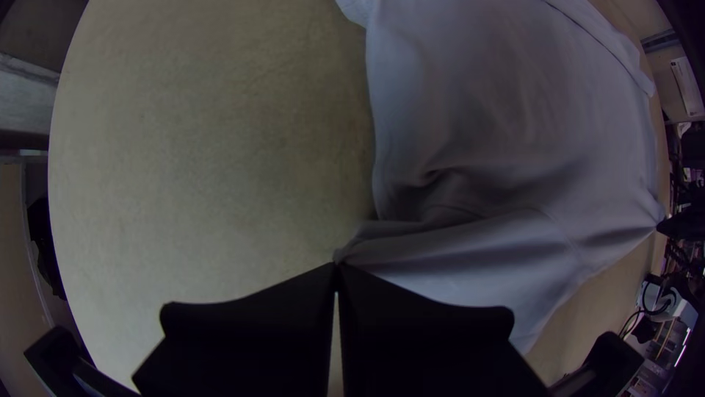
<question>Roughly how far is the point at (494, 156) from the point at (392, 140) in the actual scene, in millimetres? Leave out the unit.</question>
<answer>67</answer>
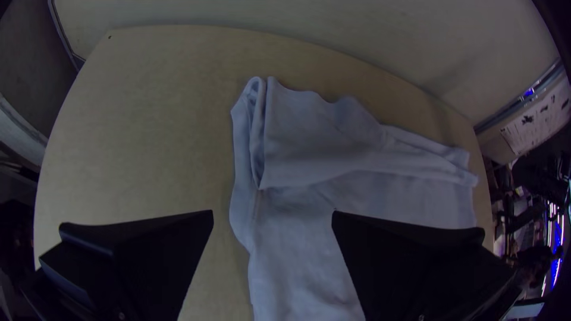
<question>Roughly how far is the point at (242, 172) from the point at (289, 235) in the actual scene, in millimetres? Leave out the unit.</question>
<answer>90</answer>
